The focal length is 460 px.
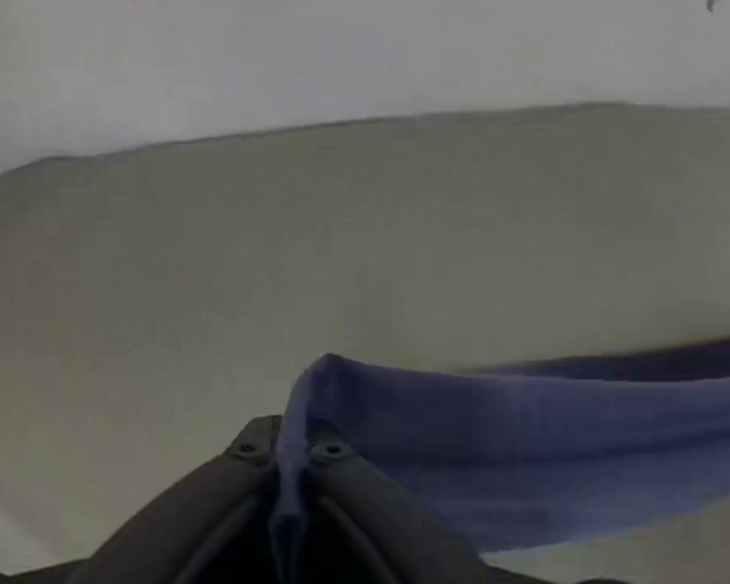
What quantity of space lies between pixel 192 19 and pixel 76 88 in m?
0.279

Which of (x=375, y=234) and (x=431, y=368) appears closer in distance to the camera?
(x=431, y=368)

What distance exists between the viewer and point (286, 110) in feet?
2.384

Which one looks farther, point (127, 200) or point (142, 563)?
point (127, 200)

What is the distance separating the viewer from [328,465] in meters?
0.092

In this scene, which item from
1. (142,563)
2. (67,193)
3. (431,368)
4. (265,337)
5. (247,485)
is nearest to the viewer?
(142,563)

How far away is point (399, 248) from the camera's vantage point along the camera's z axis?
45.1 cm

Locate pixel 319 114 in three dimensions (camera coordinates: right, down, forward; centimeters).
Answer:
(-7.1, -29.8, 73.3)

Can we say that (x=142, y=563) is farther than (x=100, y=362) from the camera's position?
No

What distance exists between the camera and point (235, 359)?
366 mm

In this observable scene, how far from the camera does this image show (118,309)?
0.416 meters

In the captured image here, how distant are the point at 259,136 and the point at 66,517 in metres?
0.600

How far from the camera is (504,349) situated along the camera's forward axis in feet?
1.154

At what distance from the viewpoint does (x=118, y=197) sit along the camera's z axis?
23.05 inches

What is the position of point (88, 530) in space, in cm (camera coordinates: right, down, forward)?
(-18.3, 17.5, 25.7)

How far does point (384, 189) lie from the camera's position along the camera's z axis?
529 millimetres

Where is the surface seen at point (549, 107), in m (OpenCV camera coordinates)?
(0.303, -0.281, 0.662)

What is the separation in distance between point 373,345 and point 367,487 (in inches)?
11.15

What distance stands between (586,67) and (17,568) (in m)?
0.947

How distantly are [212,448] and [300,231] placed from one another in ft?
0.837

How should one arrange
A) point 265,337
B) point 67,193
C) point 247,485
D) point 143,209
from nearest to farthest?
1. point 247,485
2. point 265,337
3. point 143,209
4. point 67,193

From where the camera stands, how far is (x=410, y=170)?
1.822ft

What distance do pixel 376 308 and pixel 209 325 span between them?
14.8 cm
